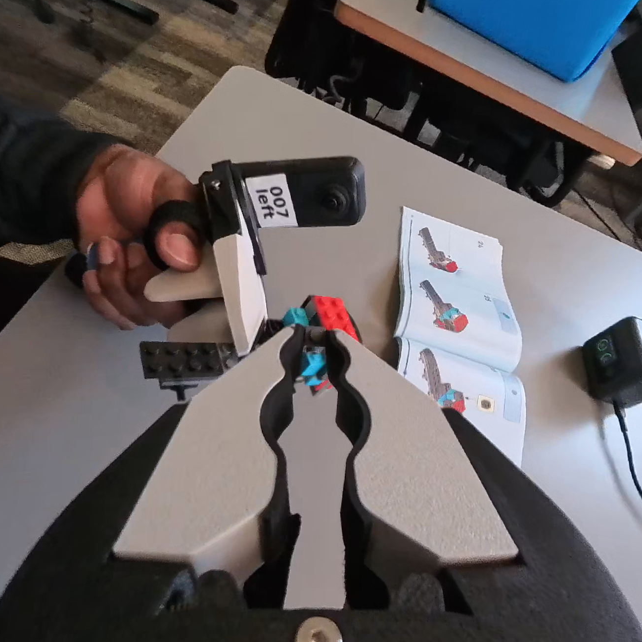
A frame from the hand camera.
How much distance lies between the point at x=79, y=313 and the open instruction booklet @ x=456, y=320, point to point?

32.3 centimeters

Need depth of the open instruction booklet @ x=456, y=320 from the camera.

38.6 centimeters

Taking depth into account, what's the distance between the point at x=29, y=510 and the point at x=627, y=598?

43.9 centimeters

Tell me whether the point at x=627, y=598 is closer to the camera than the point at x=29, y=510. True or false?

false

